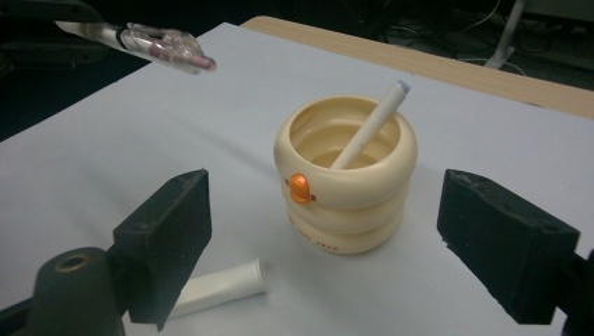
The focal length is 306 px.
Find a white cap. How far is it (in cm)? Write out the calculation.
Pixel: (217, 288)
Endpoints: (209, 272), (218, 304)
Span in pixels = √((218 - 209)² + (304 - 272)²) = 33 px
Real span ≈ 2.4 cm
Depth = focal length · real span / span in pixels = 306 · 2.4 / 33 = 22.3 cm
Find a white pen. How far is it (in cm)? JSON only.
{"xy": [372, 126], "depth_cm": 22.0}
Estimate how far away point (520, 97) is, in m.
0.392
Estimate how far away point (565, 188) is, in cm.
27.3
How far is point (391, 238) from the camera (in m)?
0.261
